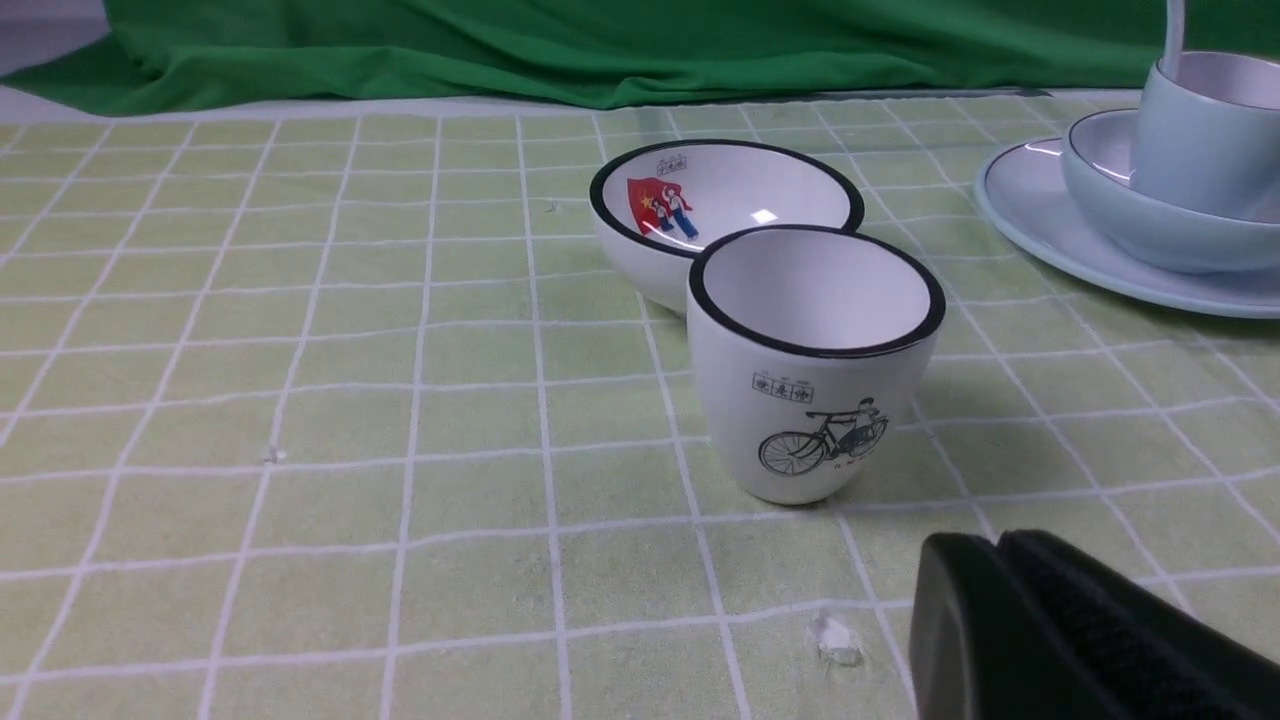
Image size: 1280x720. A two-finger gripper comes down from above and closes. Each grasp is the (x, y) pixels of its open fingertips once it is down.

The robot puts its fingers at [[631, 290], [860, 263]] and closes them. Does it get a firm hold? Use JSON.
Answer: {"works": false, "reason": "slips"}

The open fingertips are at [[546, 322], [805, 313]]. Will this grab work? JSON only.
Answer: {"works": false, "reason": "finger_hits_object"}

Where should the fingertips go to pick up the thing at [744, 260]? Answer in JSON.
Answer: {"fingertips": [[665, 341], [945, 385]]}

